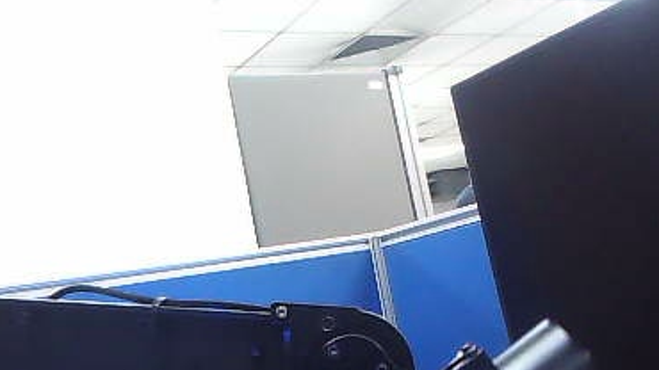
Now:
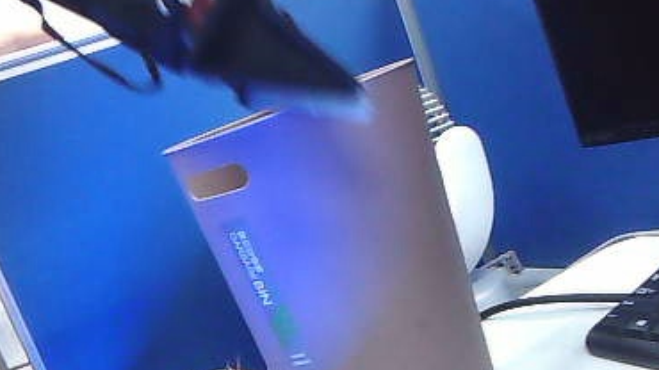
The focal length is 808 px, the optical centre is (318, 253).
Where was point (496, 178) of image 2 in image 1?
out of view
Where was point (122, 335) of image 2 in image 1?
out of view
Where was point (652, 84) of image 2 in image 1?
out of view
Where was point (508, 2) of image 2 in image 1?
[479, 309]
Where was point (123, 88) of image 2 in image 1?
hidden
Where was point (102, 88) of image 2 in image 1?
hidden
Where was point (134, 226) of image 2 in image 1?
out of view
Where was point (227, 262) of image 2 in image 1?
out of view
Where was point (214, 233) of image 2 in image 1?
out of view
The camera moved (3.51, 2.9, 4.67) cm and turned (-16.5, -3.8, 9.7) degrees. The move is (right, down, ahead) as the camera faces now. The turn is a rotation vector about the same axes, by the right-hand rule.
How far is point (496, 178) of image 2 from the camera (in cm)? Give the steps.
Same point in image 1: out of view, so can't triangulate
Estimated depth ≈ 104.3 cm
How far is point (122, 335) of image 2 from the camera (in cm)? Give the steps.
Same point in image 1: out of view, so can't triangulate
Estimated depth ≈ 87.4 cm
